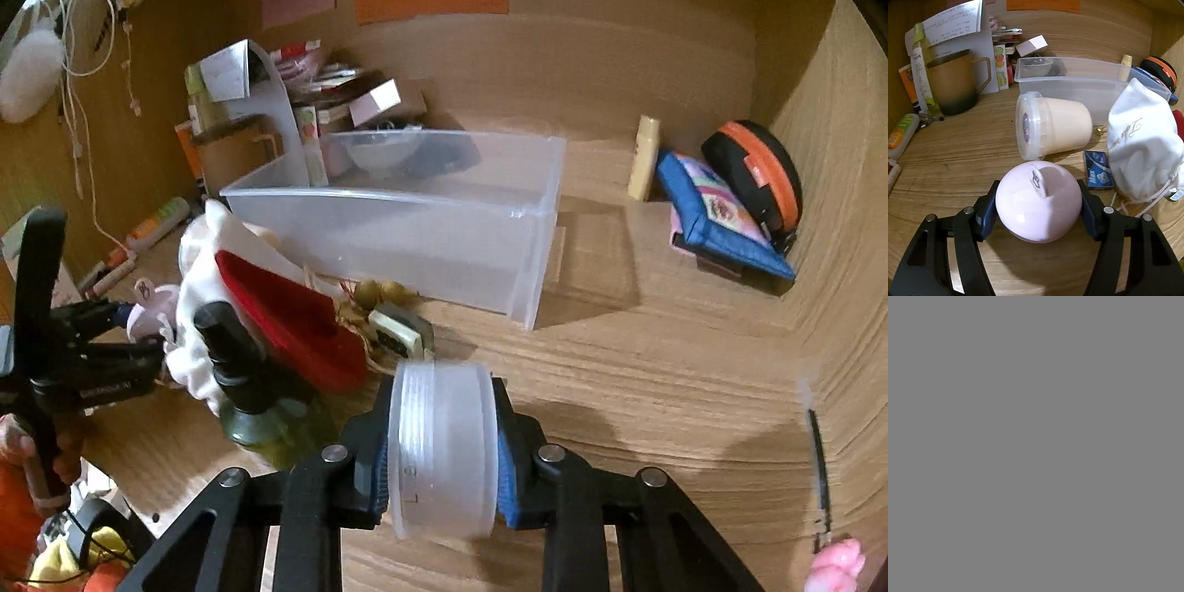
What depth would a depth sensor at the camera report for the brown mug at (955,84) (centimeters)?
Around 19.2 cm

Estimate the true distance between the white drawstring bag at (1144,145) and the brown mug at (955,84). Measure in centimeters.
Around 26.8 cm

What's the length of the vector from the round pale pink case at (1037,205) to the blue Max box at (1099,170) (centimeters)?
Around 8.5 cm

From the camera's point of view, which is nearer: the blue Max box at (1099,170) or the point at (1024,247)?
The point at (1024,247)

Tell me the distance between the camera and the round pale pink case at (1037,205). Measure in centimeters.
Around 7.4 cm

